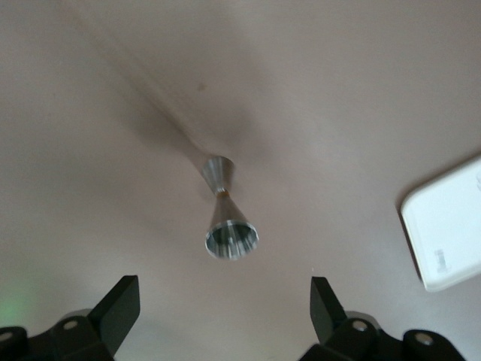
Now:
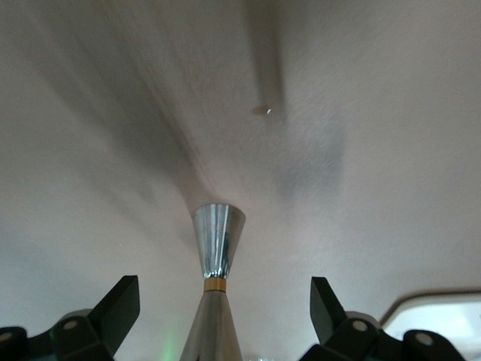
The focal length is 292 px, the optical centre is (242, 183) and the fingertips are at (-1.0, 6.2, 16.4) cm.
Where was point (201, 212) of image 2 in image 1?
[204, 167]
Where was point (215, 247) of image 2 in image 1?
[217, 178]
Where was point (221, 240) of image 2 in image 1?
[220, 174]
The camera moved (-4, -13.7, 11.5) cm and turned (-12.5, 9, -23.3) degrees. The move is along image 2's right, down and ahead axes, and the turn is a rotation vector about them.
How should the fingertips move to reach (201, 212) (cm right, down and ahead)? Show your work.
Match in image 1: (204, 167)
Lens distortion: small
Corrected for the turn = (204, 167) rotated by (12.5, -9, 23.3) degrees = (178, 77)
Disparity in y = 77 - 212 = -135 px
Pixels from centre = 77 - 183 = -106 px
Depth = (focal length * move down - pixels from centre * move ahead) / disparity = (292 * (-13.7) - (-106) * 11.5) / (-135) = (-4000.4 - (-1219)) / (-135) = -2781.4 / (-135) = 20.6 cm
Right of the camera = (x - centre x) * depth / focal length = (201 - 242) * 20.6 / 292 = -2.9 cm
Down from the camera = (y - centre y) * depth / focal length = (212 - 183) * 20.6 / 292 = 2.0 cm
Offset = (right, down, depth) - fingertips = (-2.9, 2.0, 20.6) - (-1.0, 6.2, 16.4) = (-1.9, -4.2, 4.2) cm
Between the fingers? no
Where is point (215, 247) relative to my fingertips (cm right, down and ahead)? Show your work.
Match in image 1: (217, 178)
Lens distortion: small
Corrected for the turn = (217, 178) rotated by (12.5, -9, 23.3) degrees = (187, 94)
Disparity in y = 94 - 247 = -153 px
Pixels from centre = 94 - 183 = -89 px
Depth = (focal length * move down - pixels from centre * move ahead) / disparity = (292 * (-13.7) - (-89) * 11.5) / (-153) = (-4000.4 - (-1023.5)) / (-153) = -2976.9 / (-153) = 19.5 cm
Right of the camera = (x - centre x) * depth / focal length = (215 - 242) * 19.5 / 292 = -1.8 cm
Down from the camera = (y - centre y) * depth / focal length = (247 - 183) * 19.5 / 292 = 4.3 cm
Offset = (right, down, depth) - fingertips = (-1.8, 4.3, 19.5) - (-1.0, 6.2, 16.4) = (-0.8, -1.9, 3.1) cm
Between the fingers? no
